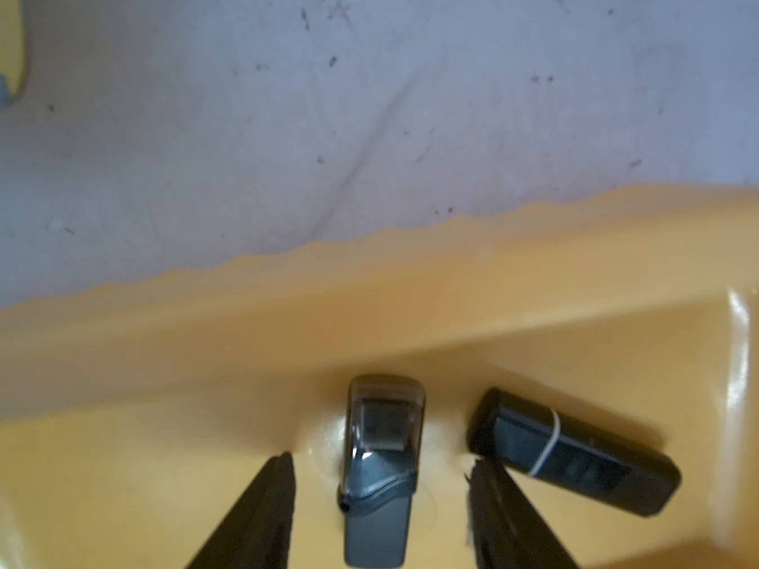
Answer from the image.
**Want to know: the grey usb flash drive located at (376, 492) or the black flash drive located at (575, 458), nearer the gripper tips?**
the grey usb flash drive

